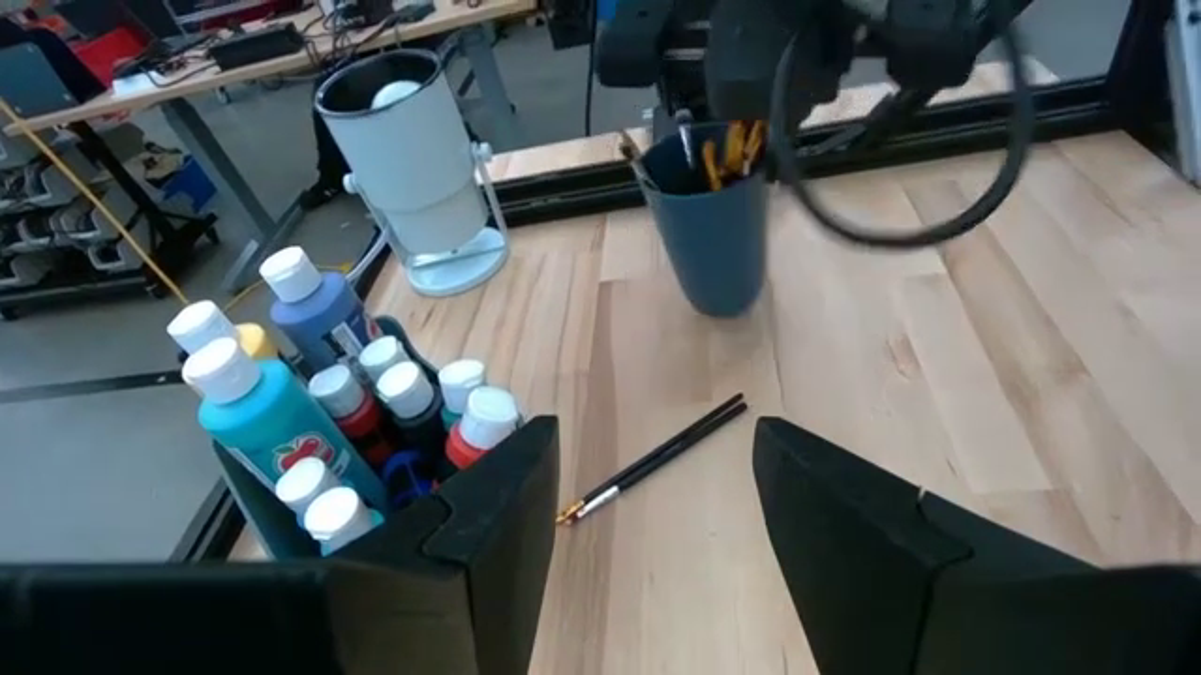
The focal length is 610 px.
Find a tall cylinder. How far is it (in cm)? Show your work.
Pixel: (410, 158)
Endpoints: (360, 60), (481, 282)
Apparent span = sqrt((481 - 360)**2 + (282 - 60)**2) = 253 px
True span ~ 21.8 cm
Depth = focal length * true span / apparent span = 610 * 21.8 / 253 = 52.6 cm
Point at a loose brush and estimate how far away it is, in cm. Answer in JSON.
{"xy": [657, 456], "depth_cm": 39.8}
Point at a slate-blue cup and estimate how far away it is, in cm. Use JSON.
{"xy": [712, 225], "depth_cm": 39.0}
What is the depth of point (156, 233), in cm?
257.8
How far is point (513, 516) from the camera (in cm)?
7.4
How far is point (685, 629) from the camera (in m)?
0.319
